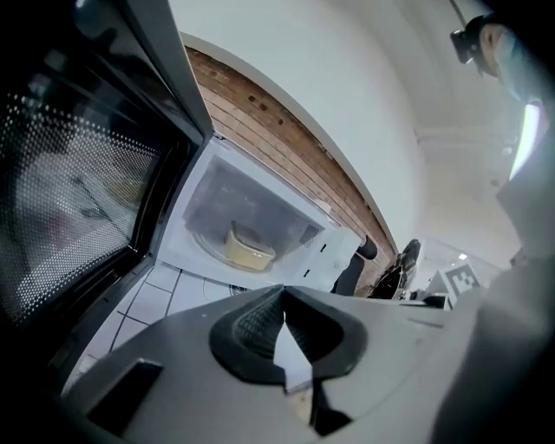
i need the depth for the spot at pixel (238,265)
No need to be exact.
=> Approximately 28 cm
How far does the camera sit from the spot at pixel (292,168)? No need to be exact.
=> Approximately 71 cm
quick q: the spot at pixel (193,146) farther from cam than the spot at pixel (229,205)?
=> No
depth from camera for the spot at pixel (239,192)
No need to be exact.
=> Approximately 46 cm
